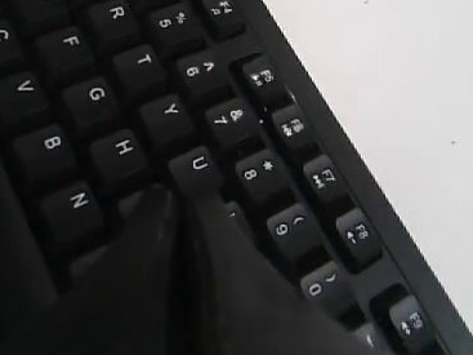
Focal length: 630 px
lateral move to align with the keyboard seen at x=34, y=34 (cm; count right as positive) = -4
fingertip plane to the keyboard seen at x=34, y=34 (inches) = 4
